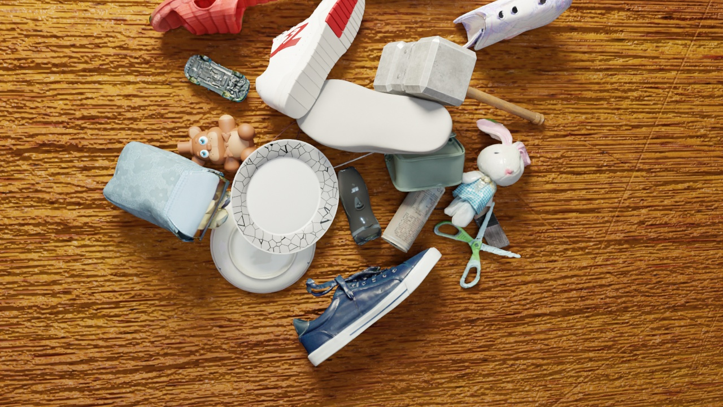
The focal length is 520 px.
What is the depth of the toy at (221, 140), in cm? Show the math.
Edges: (177, 147), (256, 148)
Actual size across the view ≈ 12.9 cm
Size in pixels = √((256 - 177)² + (148 - 147)²) = 79 px
Depth = focal length × actual size / size in pixels = 520 × 12.9 / 79 = 84.9 cm
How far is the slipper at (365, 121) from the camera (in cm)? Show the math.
Edges: (311, 107), (447, 140)
Actual size across the view ≈ 22.8 cm
Size in pixels = √((447 - 311)² + (140 - 107)²) = 140 px
Depth = focal length × actual size / size in pixels = 520 × 22.8 / 140 = 84.7 cm
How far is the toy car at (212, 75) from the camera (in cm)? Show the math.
Edges: (186, 63), (248, 92)
Actual size across the view ≈ 11.2 cm
Size in pixels = √((248 - 186)² + (92 - 63)²) = 68 px
Depth = focal length × actual size / size in pixels = 520 × 11.2 / 68 = 85.6 cm
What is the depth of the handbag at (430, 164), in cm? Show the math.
Edges: (390, 176), (465, 152)
Actual size across the view ≈ 13.4 cm
Size in pixels = √((465 - 390)² + (176 - 152)²) = 79 px
Depth = focal length × actual size / size in pixels = 520 × 13.4 / 79 = 88.2 cm
